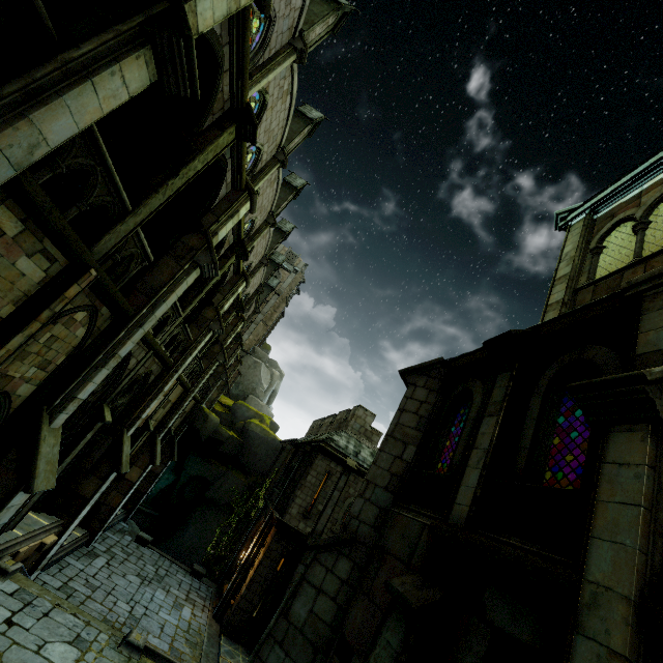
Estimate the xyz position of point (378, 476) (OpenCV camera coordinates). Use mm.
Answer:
(998, 3058, 7016)

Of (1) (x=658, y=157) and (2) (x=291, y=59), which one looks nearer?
(1) (x=658, y=157)

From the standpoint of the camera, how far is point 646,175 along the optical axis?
7.55 metres

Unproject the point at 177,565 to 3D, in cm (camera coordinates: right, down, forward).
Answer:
(-942, 1430, 2030)

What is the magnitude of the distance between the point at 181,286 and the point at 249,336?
3396cm

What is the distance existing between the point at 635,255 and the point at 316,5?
17.0 meters

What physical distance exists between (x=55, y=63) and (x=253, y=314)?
3801cm

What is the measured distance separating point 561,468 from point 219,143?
1107cm

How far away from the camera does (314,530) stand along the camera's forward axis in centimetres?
1748

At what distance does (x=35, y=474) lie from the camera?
7.18m

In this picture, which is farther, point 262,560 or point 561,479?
point 262,560

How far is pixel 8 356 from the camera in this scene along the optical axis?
5797mm

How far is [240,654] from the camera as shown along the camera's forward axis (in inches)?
585

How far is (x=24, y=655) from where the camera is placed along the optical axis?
665 centimetres

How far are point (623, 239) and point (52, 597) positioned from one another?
1745 cm

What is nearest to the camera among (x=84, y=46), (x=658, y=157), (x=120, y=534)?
(x=84, y=46)

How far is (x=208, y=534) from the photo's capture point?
25.2 metres

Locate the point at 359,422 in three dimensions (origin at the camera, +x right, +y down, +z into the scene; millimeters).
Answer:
(1852, 5892, 21547)

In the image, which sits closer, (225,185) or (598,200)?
(598,200)

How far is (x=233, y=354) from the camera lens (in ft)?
88.9

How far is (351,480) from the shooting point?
61.6 feet

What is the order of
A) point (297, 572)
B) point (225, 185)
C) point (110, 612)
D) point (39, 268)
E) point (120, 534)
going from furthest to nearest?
1. point (120, 534)
2. point (297, 572)
3. point (110, 612)
4. point (225, 185)
5. point (39, 268)

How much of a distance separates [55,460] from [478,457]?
370 inches
